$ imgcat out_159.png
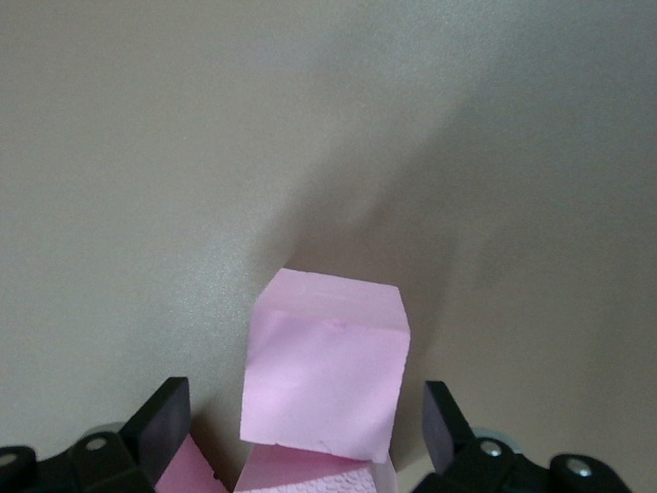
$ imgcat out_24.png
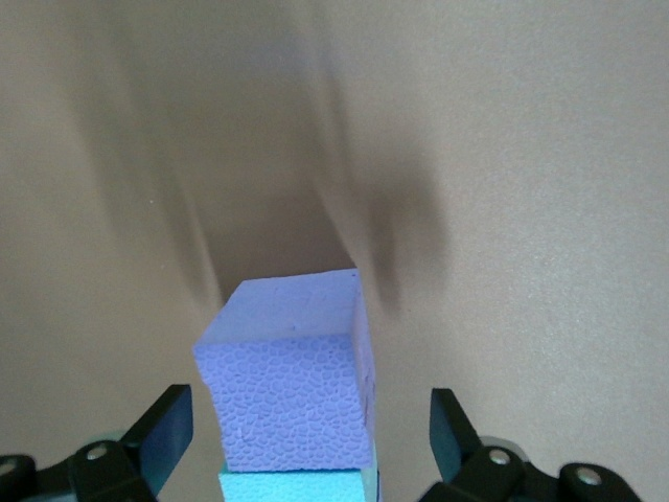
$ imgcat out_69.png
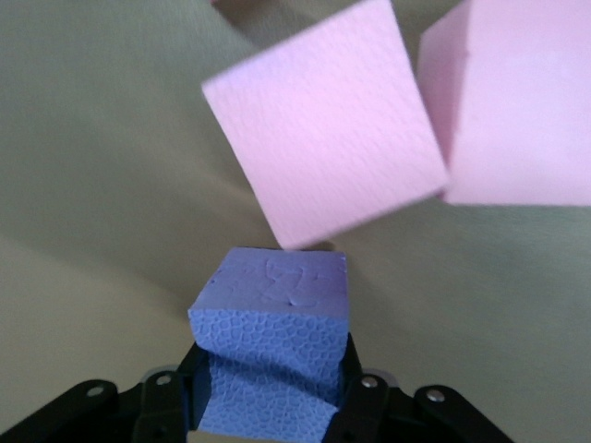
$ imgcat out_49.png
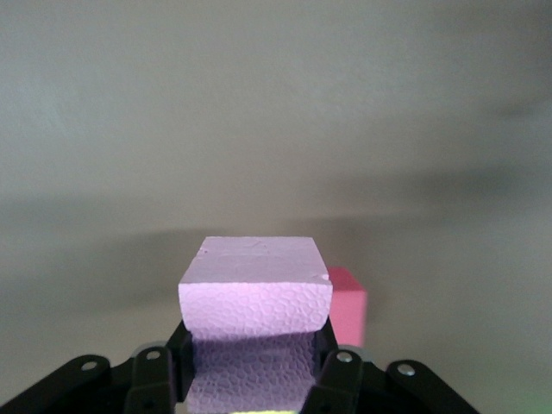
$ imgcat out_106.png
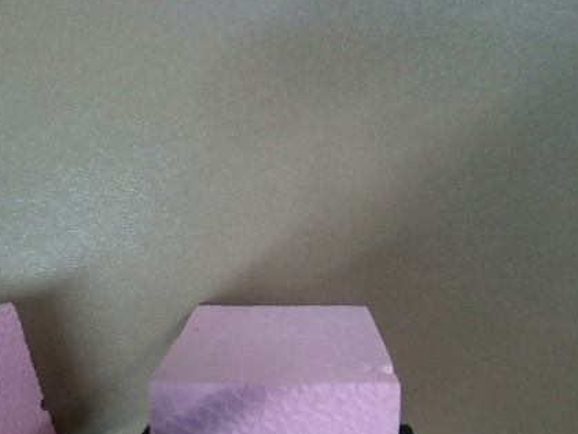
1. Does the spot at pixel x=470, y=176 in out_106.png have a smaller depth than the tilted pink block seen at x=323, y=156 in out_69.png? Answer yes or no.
No
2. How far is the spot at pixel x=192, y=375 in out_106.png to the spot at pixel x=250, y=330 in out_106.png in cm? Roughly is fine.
3 centimeters
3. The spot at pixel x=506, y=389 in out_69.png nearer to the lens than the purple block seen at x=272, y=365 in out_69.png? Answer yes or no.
No
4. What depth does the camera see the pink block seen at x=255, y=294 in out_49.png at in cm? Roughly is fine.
13 centimeters
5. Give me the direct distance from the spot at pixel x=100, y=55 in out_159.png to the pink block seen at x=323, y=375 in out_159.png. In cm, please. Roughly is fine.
19 centimeters
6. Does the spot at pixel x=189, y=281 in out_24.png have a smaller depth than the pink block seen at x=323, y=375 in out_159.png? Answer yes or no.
No
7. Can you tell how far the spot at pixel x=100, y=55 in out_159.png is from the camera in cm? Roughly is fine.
19 centimeters
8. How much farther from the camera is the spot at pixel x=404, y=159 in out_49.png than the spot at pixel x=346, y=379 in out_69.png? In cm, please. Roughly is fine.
21 centimeters
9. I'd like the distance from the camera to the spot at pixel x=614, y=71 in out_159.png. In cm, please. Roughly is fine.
18 centimeters
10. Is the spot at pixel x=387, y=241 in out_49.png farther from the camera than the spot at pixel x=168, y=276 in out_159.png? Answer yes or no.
Yes
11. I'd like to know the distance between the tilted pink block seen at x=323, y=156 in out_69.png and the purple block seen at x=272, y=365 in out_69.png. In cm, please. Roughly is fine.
8 centimeters
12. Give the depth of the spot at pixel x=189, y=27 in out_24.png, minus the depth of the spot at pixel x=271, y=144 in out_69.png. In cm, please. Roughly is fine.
6 centimeters
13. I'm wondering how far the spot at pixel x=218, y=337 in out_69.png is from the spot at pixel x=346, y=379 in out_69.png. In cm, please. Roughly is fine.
5 centimeters
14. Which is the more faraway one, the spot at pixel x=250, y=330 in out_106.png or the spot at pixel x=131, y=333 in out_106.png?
The spot at pixel x=131, y=333 in out_106.png
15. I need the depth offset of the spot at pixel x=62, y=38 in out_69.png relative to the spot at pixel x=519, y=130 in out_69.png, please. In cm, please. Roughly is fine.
6 centimeters
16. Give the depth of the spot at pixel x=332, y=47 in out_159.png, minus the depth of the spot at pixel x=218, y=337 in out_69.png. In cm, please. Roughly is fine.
6 centimeters
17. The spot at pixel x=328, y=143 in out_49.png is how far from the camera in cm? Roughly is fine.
32 centimeters
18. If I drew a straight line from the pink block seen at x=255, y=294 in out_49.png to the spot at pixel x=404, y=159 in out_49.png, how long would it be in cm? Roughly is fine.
26 centimeters
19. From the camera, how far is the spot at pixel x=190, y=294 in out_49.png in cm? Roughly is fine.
13 centimeters
